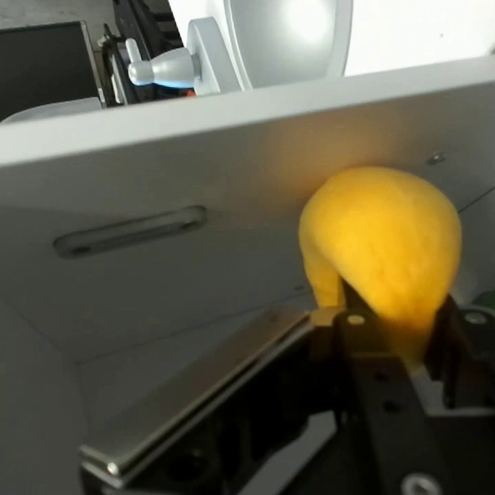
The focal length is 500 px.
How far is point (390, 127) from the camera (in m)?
0.149
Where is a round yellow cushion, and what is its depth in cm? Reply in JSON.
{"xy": [384, 227], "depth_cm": 14.2}
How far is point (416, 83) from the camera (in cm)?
13.7
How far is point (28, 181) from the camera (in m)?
0.113
